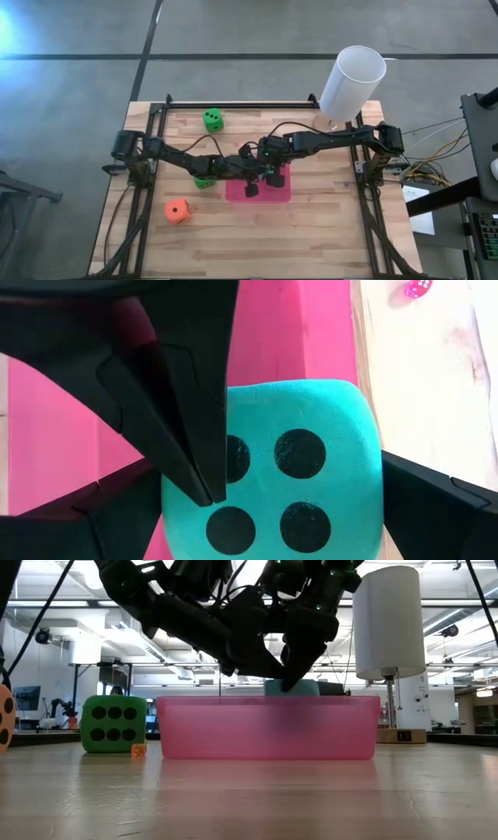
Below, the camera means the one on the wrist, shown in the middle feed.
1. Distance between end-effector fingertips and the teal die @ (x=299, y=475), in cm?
2.6 cm
